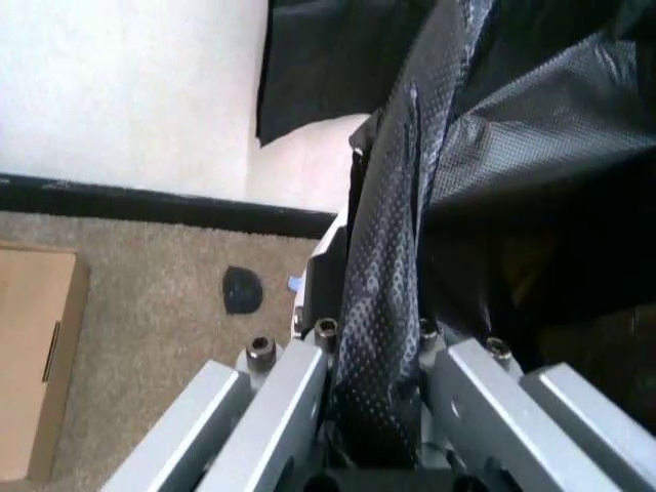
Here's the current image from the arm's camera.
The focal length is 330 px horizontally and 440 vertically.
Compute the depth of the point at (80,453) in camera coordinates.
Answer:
36.0 cm
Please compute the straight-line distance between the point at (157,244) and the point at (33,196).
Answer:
15.4 cm
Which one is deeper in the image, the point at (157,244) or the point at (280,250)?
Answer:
The point at (280,250)
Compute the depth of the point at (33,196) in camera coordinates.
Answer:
42.7 cm
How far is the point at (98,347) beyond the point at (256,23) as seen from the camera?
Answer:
7.2 cm
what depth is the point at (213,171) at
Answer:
46.4 cm
